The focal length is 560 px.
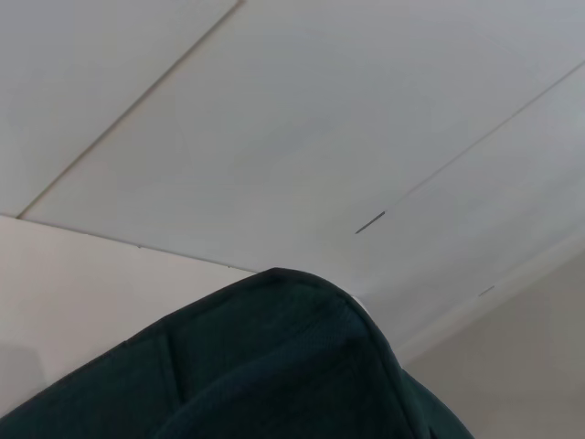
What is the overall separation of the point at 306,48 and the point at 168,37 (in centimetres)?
9.8

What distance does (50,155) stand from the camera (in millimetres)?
345

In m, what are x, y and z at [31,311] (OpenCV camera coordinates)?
(-0.153, 0.054, 0.338)

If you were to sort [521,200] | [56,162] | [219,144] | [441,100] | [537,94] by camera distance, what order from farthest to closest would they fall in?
[521,200] > [537,94] > [441,100] > [219,144] > [56,162]

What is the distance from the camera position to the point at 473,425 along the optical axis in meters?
1.589

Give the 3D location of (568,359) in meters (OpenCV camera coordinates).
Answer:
(0.759, 0.373, 1.520)

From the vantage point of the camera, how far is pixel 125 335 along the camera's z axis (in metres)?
0.392

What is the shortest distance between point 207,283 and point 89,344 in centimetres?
17.9

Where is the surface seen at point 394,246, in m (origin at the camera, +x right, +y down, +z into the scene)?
(0.148, 0.033, 0.767)

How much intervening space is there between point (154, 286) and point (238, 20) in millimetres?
228

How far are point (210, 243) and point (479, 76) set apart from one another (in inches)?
11.33

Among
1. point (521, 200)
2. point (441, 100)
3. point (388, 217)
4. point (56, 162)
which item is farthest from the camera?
point (521, 200)

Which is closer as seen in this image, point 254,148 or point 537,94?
point 254,148

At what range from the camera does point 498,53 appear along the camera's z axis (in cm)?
48.5

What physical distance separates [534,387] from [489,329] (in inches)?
7.37

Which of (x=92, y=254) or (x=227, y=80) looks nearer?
(x=227, y=80)

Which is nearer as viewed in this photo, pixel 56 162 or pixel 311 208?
pixel 56 162

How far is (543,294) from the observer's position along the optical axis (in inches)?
61.94

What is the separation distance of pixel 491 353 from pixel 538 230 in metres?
0.660

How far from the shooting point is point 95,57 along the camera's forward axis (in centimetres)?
30.4

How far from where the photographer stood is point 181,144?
0.392m

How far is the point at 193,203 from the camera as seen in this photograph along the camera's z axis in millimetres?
459

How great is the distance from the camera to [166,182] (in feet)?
1.377
